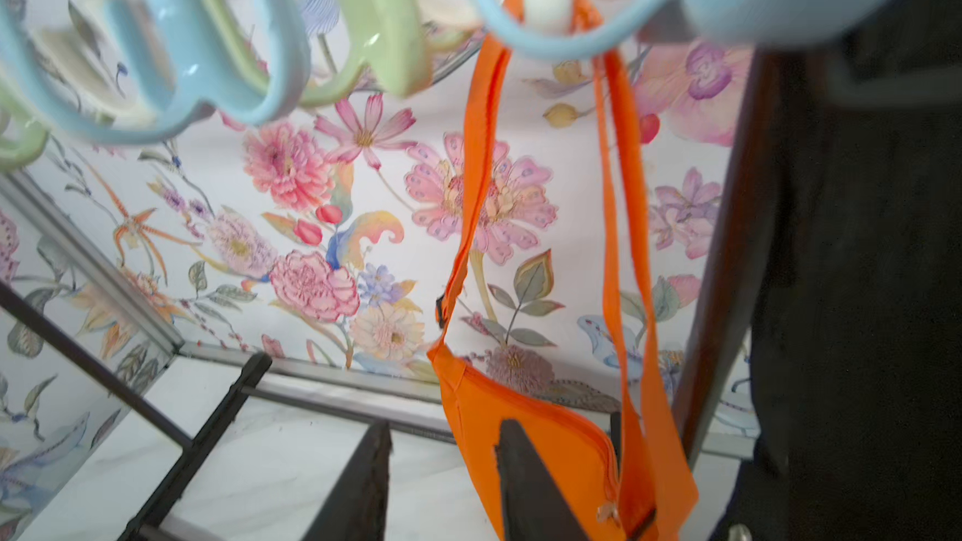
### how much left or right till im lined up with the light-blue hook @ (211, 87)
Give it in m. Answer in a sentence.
Taken left-right from the claw, the light-blue hook @ (211, 87) is located 0.064 meters to the left.

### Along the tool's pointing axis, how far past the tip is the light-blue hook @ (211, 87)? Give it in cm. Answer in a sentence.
In the pointing direction, the distance still to close between the jaws and the light-blue hook @ (211, 87) is 4.4 centimeters.

